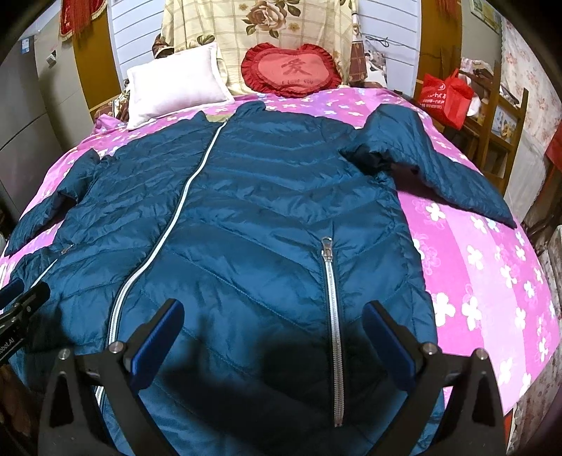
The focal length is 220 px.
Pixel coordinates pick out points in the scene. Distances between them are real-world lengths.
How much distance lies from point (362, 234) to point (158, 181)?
0.947 feet

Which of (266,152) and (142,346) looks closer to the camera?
(142,346)

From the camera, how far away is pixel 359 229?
7.92 inches

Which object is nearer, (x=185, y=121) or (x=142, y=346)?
(x=142, y=346)

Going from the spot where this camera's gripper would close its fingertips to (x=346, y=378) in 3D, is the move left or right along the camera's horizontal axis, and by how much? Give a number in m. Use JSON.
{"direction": "right", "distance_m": 0.052}

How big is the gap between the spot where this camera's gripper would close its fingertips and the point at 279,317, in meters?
0.030

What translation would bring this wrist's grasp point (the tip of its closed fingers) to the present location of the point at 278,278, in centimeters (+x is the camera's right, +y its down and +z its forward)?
(0.5, -0.6, 3.9)

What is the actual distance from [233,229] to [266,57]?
978mm

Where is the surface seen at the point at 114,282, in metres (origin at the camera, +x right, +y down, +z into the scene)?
(-0.140, 0.038, 0.153)

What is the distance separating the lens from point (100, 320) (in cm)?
12.9

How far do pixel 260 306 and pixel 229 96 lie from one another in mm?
814

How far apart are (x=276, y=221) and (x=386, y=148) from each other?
0.561 feet

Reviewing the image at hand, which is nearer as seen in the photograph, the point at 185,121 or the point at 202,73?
the point at 185,121

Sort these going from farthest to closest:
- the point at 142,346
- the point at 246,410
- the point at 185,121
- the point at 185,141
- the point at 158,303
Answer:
the point at 185,121, the point at 185,141, the point at 158,303, the point at 246,410, the point at 142,346

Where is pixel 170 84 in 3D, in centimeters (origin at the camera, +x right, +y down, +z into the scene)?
(-38.2, -59.1, 59.2)

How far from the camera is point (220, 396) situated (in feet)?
0.372

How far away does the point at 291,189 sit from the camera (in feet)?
0.831

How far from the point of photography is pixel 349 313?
15.4cm

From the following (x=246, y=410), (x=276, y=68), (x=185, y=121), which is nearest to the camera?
(x=246, y=410)

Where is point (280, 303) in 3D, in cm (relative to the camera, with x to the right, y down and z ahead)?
(0.7, 4.8, 15.6)

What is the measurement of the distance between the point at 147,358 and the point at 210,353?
0.071 metres

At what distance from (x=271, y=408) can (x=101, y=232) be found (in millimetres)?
273

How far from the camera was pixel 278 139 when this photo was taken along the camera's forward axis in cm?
35.8

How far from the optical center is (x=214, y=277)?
166 millimetres

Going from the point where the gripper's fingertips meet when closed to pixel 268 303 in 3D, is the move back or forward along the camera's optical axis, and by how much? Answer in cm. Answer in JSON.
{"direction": "forward", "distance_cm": 2.7}

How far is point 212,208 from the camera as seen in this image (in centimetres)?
22.5

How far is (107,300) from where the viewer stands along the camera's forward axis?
14.0 cm
